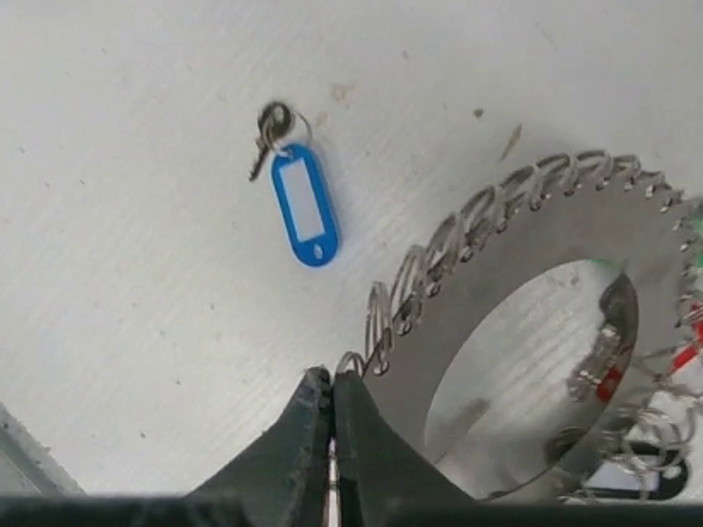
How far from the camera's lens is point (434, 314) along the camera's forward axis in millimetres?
162

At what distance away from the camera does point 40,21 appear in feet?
0.912

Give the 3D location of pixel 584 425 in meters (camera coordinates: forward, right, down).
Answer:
(0.249, 0.088, 0.061)

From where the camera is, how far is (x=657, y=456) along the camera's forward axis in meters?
0.245

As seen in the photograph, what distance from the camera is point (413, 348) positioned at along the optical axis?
0.162m

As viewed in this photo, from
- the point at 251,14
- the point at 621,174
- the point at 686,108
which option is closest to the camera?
the point at 621,174

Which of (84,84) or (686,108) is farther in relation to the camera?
(84,84)

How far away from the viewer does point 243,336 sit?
270 millimetres

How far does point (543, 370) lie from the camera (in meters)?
0.252

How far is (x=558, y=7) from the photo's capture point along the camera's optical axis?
0.807ft

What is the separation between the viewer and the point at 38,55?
0.914 ft

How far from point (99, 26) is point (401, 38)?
0.405 ft

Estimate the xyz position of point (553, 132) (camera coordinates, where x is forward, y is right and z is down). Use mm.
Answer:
(248, 74, -48)

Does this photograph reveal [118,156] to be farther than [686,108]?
Yes

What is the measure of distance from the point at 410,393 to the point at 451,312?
2.3 centimetres

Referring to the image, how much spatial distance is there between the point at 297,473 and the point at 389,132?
0.190 metres

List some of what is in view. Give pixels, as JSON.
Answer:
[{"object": "keyring", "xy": [451, 326]}]

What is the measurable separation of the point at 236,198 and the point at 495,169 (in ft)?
0.334
